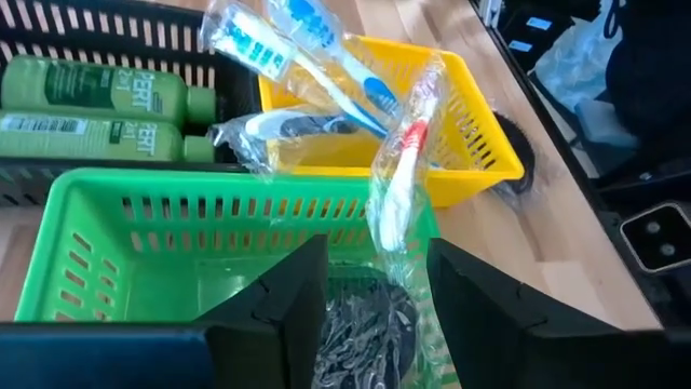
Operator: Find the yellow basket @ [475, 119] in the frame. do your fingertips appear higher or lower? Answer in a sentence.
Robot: The fingertips are lower in the frame.
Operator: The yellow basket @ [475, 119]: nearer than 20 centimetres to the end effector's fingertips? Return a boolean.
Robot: True
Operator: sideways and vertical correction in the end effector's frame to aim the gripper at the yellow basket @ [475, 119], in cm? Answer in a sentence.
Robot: Go 7.9 centimetres right and 2.3 centimetres up.
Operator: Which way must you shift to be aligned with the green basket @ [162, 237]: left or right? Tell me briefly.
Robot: Looks like left.
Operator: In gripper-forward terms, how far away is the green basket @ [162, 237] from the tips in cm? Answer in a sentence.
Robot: The green basket @ [162, 237] is 4.7 centimetres ahead.
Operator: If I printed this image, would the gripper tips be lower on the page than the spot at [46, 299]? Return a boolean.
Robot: False.
